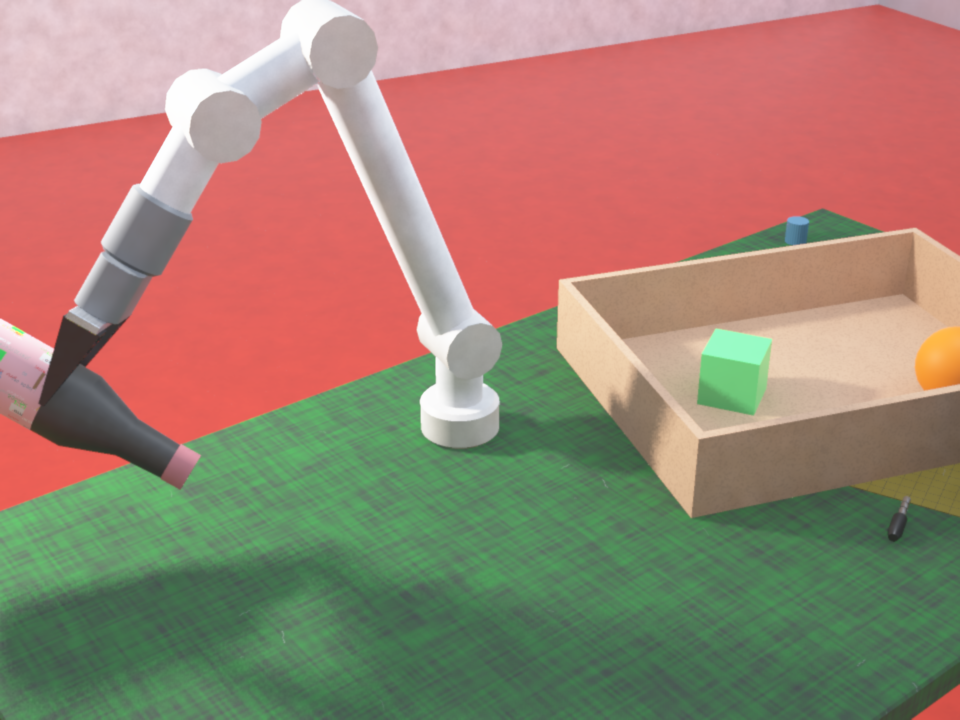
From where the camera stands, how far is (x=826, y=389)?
122.8 cm

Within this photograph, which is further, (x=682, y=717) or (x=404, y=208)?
(x=404, y=208)

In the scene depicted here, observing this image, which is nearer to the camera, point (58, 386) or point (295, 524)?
point (58, 386)

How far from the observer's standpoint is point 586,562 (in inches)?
39.67

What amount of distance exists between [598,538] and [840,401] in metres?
0.313

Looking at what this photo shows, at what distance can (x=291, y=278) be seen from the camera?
2.901 m

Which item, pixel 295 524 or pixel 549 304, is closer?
pixel 295 524

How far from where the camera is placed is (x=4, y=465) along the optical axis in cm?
225.5

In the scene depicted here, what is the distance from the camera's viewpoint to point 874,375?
1251mm

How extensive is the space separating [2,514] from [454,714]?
1.418 ft

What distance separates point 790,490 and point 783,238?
1.758ft

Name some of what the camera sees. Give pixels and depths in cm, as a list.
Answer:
- bottle (82,411): 95.1 cm
- cap (796,230): 151.3 cm

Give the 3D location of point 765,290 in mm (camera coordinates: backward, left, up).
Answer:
(-1343, -292, 71)

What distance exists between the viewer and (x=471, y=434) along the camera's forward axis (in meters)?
1.137

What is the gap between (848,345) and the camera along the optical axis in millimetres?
1303

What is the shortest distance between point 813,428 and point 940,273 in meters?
0.375

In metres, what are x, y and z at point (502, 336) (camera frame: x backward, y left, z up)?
(-1.329, -0.023, 0.024)

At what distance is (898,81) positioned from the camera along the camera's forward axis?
4149mm
